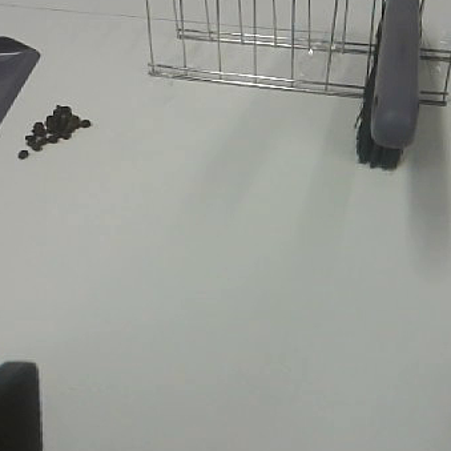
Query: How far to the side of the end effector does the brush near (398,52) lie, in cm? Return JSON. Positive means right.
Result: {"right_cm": 11.2}
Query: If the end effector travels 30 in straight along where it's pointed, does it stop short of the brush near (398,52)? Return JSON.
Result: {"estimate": false}
